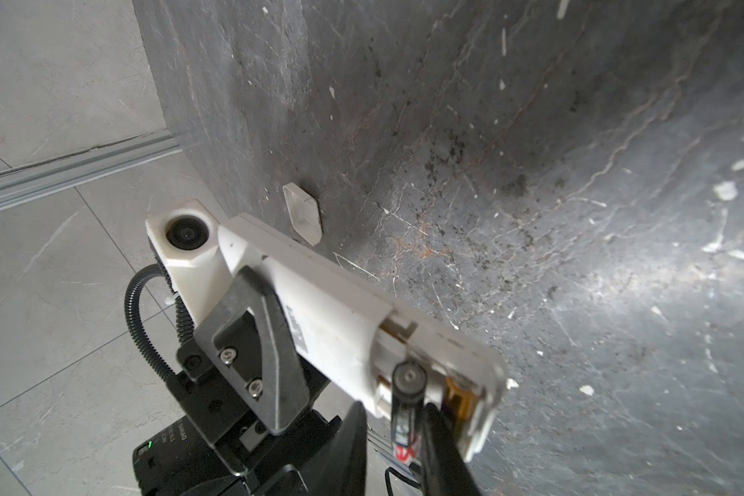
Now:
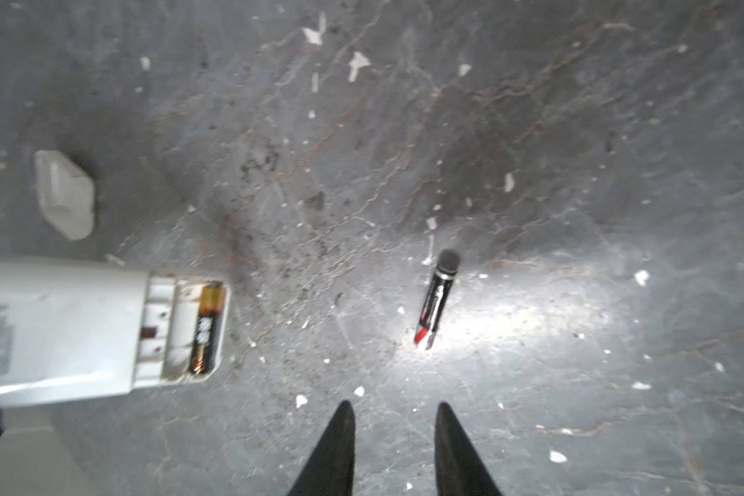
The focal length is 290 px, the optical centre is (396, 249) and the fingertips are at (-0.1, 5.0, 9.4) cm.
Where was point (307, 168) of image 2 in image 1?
[501, 151]
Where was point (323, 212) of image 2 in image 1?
[526, 198]
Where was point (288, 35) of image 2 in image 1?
out of view
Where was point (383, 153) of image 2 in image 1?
[621, 105]
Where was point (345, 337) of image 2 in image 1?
[564, 333]
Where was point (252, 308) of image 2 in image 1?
[452, 296]
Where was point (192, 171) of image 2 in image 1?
[382, 178]
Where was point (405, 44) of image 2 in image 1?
out of view
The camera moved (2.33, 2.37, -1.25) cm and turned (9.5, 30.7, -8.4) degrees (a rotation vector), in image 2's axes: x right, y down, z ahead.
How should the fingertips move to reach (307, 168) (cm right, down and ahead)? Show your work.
Same point in image 1: (501, 151)
Lens distortion: small
With the camera's turn undone = (501, 151) rotated by (-9.5, -30.7, 8.4) degrees = (349, 210)
Parallax in x = 349 − 307 = 42 px
Pixels from centre = 349 − 396 = -47 px
Depth = (focal length × move right − pixels from centre × move ahead) / parallax = (290 × 2.33 − (-47) × (-1.25)) / 42 = (675.7 − 58.75) / 42 = 616.95 / 42 = 14.7 cm
Right of the camera ≈ -4.5 cm
Down from the camera ≈ -3.9 cm
From the fingertips = (right, down, depth) − fingertips = (-4.5, -3.9, 14.7) − (-0.1, 5.0, 9.4) = (-4.4, -8.9, 5.3) cm
Between the fingers? no
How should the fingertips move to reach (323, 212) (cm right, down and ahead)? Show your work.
Same point in image 1: (526, 198)
Lens distortion: small
With the camera's turn undone = (526, 198) rotated by (-9.5, -30.7, 8.4) degrees = (364, 256)
Parallax in y = 256 − 212 = 44 px
Pixels from centre = 256 − 249 = 7 px
Depth = (focal length × move down − pixels from centre × move ahead) / parallax = (290 × 2.37 − 7 × (-1.25)) / 44 = (687.3 − (-8.75)) / 44 = 696.05 / 44 = 15.8 cm
Right of the camera = (x − centre x) × depth / focal length = (323 − 396) × 15.8 / 290 = -4.0 cm
Down from the camera = (y − centre y) × depth / focal length = (212 − 249) × 15.8 / 290 = -2.0 cm
From the fingertips = (right, down, depth) − fingertips = (-4.0, -2.0, 15.8) − (-0.1, 5.0, 9.4) = (-3.9, -7.0, 6.4) cm
Between the fingers? no
